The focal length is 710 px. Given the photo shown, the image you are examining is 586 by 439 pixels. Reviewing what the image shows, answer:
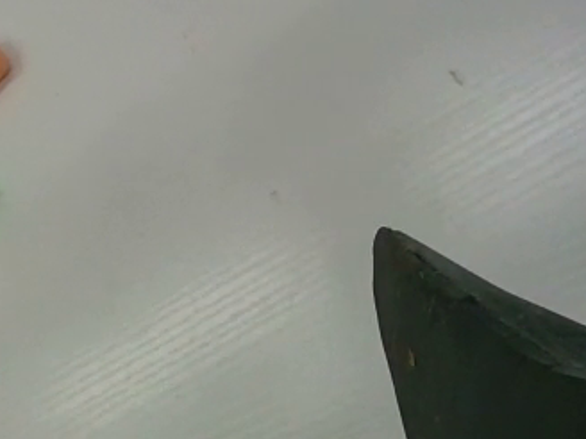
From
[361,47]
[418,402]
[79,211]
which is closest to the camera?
[418,402]

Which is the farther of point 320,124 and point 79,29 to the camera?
point 79,29

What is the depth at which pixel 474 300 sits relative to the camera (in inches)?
4.29

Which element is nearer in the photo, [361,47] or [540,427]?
[540,427]

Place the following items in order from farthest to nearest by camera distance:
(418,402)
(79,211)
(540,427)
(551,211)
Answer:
1. (79,211)
2. (551,211)
3. (418,402)
4. (540,427)

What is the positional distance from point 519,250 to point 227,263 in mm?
121

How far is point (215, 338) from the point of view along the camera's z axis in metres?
0.32

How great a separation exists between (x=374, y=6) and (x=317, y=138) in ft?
0.21

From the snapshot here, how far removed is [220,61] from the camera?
328 millimetres

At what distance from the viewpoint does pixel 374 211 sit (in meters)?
0.31

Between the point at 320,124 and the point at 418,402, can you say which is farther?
the point at 320,124

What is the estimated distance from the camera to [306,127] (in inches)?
12.48

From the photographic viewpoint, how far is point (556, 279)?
29.1 cm

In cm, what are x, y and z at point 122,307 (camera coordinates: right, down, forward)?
(-8.1, 4.2, 33.2)

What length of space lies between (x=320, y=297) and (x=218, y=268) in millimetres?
48

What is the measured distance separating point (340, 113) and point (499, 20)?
75mm

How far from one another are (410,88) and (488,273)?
0.272 ft

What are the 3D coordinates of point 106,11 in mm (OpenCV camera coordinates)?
(-94, -106, 344)

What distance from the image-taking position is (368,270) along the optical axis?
1.009ft

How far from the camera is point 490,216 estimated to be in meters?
0.30

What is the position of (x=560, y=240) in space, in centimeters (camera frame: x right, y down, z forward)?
(10.2, 0.7, 29.2)

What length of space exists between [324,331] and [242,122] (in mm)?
100

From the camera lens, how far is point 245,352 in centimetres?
31.8
